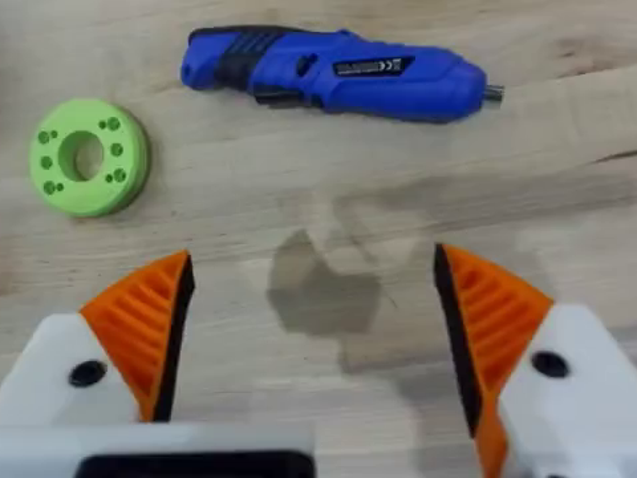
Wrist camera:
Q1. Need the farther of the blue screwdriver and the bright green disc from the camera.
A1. Between the blue screwdriver and the bright green disc, the greater distance from the camera belongs to the bright green disc.

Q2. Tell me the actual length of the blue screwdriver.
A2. Judging from the image, the blue screwdriver is about 217 mm long.

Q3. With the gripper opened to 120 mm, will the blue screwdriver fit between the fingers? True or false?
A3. True

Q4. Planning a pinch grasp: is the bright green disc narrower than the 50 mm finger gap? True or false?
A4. False

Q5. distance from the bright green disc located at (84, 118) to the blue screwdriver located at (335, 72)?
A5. Straight-line distance, the bright green disc located at (84, 118) to the blue screwdriver located at (335, 72): 189 mm.

